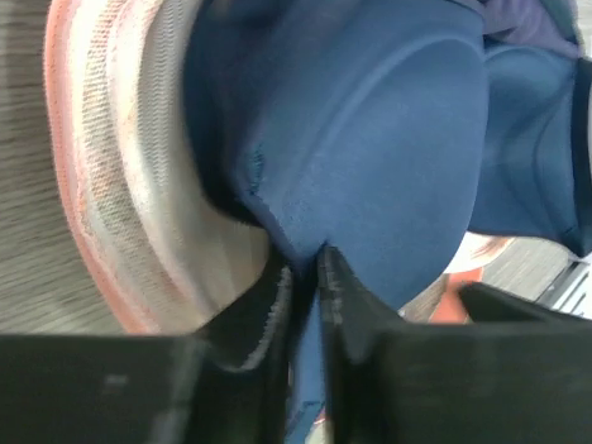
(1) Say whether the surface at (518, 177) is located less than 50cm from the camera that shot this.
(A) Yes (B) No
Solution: (A)
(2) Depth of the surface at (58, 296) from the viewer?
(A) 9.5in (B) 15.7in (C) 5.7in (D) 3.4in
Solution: (C)
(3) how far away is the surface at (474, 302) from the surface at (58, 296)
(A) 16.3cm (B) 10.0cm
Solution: (A)
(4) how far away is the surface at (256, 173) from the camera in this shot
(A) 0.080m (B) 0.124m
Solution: (B)
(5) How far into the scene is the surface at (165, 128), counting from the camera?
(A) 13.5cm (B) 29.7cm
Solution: (A)
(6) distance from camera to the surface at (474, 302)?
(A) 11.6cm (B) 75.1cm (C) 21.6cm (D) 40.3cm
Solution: (C)
